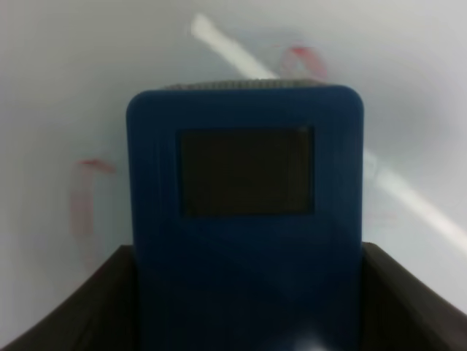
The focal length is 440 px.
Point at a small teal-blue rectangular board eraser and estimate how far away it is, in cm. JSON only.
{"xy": [245, 212], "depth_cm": 9.8}
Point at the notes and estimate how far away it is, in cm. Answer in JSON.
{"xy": [303, 63], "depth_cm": 13.0}
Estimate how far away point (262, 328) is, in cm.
10.1
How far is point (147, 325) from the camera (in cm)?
10.1
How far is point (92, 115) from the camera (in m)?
0.131
